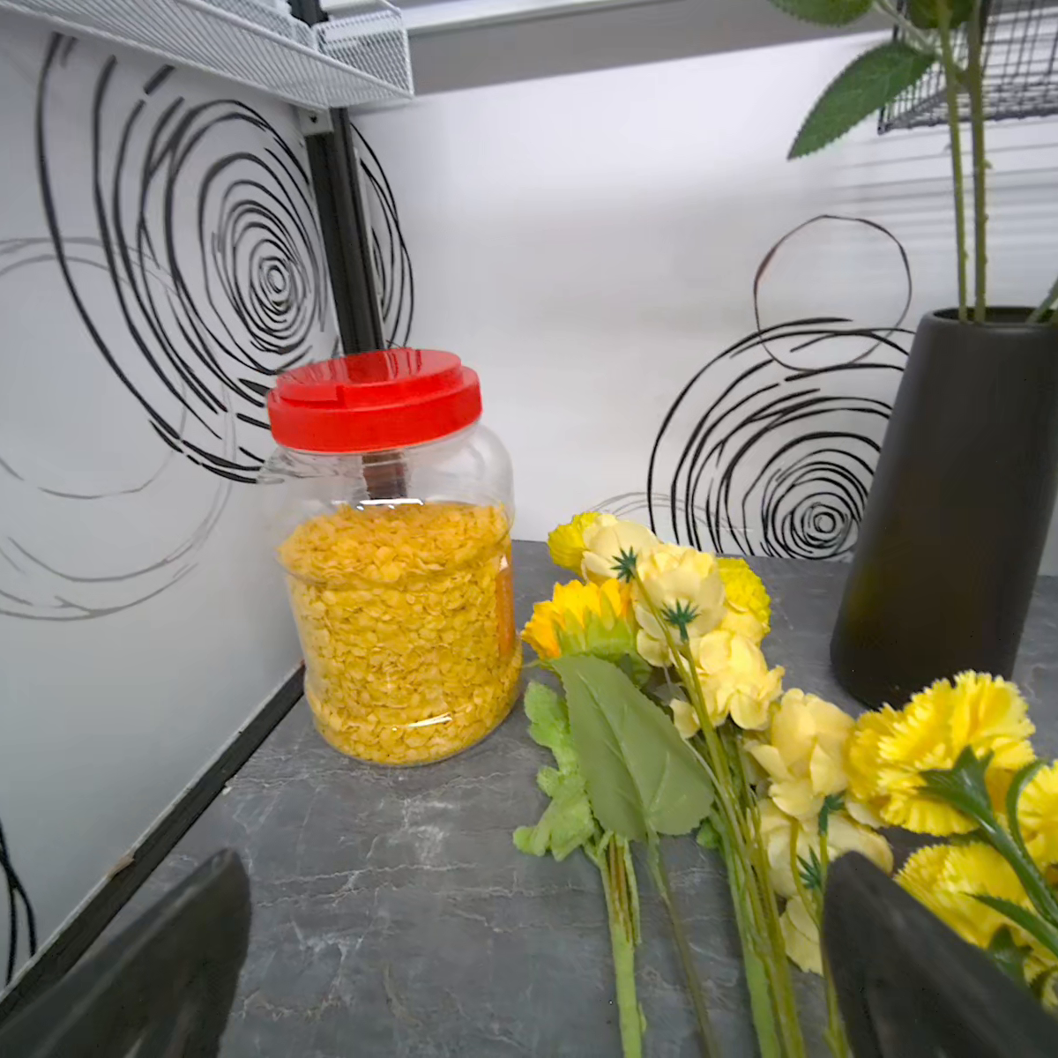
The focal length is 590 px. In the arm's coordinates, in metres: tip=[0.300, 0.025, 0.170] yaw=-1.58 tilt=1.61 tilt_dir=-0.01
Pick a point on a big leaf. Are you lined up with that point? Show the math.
Big leaf: at (647, 780)
Going straight down, the gripper lands: below the picture
Error right in the picture ~ 0.046 m
Error up in the picture ~ 0.138 m
Picture right, in the arm's axes = (cos(yaw), sin(yaw)) = (cos(-1.58), sin(-1.58)) = (-0.009, -1.000)
Picture up, in the arm's axes = (-sin(yaw), cos(yaw)) = (1.000, -0.009)
Move = error right * picture right + error up * picture up = 0.046 * (-0.009, -1.000) + 0.138 * (1.000, -0.009) = (0.138, -0.047) m
New position = tip + move = (0.300, 0.025) + (0.138, -0.047) = (0.438, -0.022) m
Length of the move = sqrt(0.138**2 + (-0.047)**2) = 0.146 m
Lined up (within 0.02 m)? 0.146 >= 0.02, so no
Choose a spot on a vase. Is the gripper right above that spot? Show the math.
Vase: at (953, 531)
Going straight down, the gripper lands: below the picture
Error right in the picture ~ 0.214 m
Error up in the picture ~ 0.213 m
Picture right, in the arm's axes = (cos(yaw), sin(yaw)) = (cos(-1.58), sin(-1.58)) = (-0.009, -1.000)
Picture up, in the arm's axes = (-sin(yaw), cos(yaw)) = (1.000, -0.009)
Move = error right * picture right + error up * picture up = 0.214 * (-0.009, -1.000) + 0.213 * (1.000, -0.009) = (0.211, -0.216) m
New position = tip + move = (0.300, 0.025) + (0.211, -0.216) = (0.511, -0.191) m
Length of the move = sqrt(0.211**2 + (-0.216)**2) = 0.302 m
Lined up (within 0.02 m)? 0.302 >= 0.02, so no
